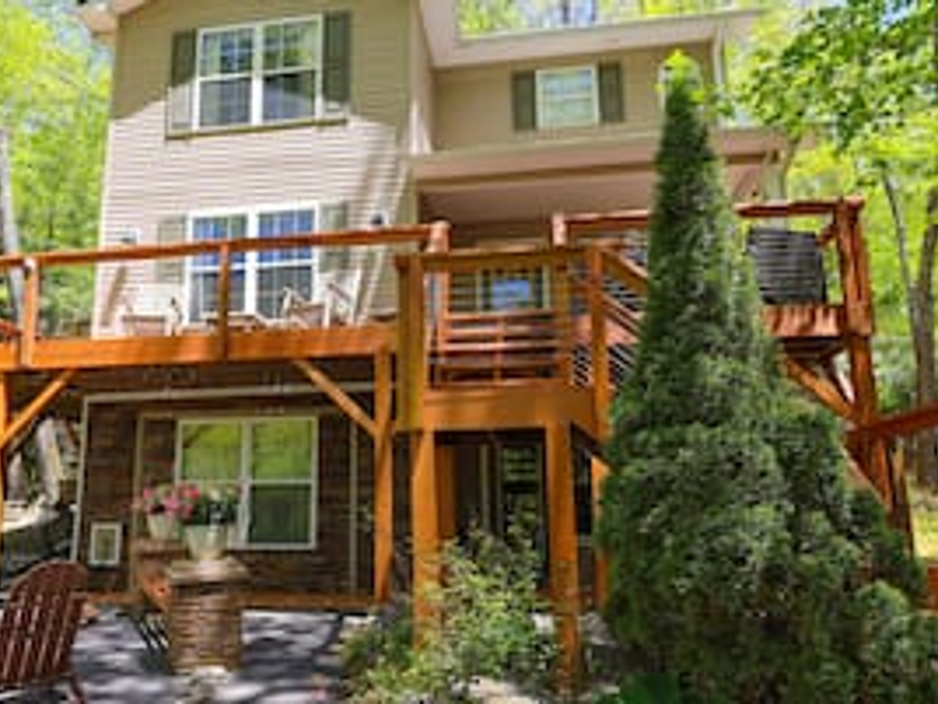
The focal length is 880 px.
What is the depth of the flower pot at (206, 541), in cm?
654.7
